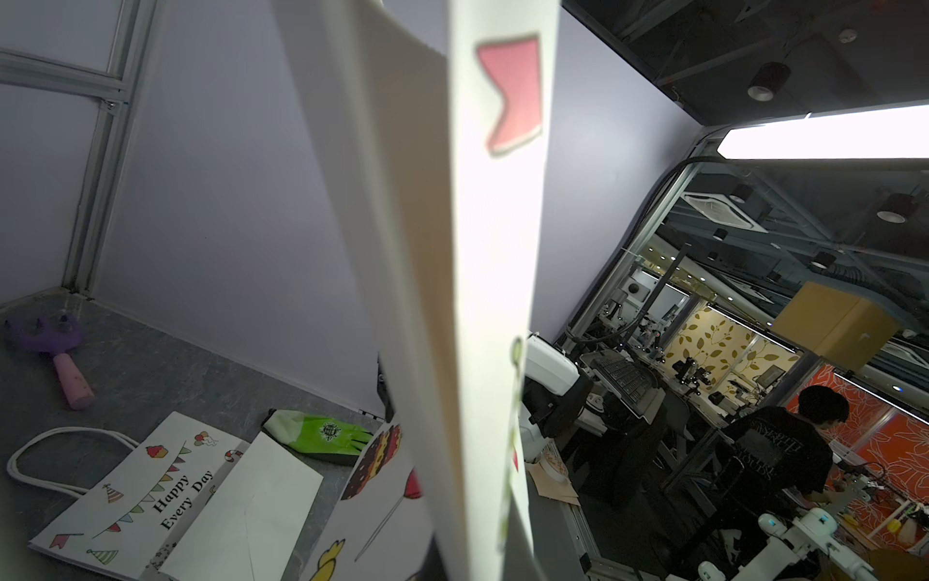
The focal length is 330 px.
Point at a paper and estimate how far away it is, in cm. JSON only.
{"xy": [236, 543], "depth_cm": 45.5}
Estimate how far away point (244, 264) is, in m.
0.691
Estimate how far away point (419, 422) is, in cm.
6.2
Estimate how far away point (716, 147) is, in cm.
65.4
